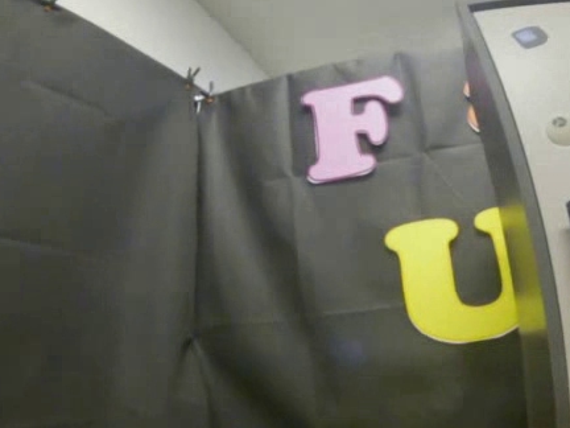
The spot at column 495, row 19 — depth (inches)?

18.2 in from the camera.

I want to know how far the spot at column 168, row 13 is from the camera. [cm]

Close to 170.1 cm.

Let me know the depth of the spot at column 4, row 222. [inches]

I'd say 24.7 in.

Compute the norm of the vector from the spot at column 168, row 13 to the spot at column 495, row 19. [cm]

The distance is about 167.9 cm.

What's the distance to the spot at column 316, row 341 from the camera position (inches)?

33.3 in or so.

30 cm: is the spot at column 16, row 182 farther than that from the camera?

Yes

